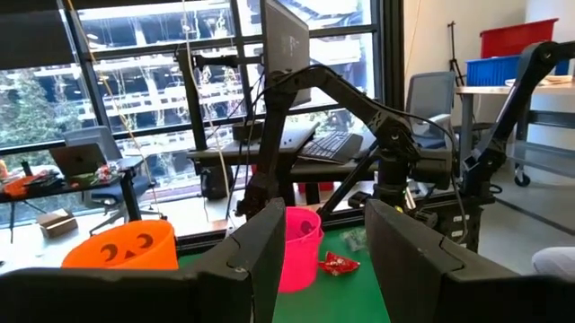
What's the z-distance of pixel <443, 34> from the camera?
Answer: about 3.13m
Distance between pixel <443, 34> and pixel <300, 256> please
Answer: about 3.47m
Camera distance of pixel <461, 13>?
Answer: about 3.04m
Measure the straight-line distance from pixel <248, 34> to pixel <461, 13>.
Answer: about 2.27m
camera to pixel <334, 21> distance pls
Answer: about 3.28m
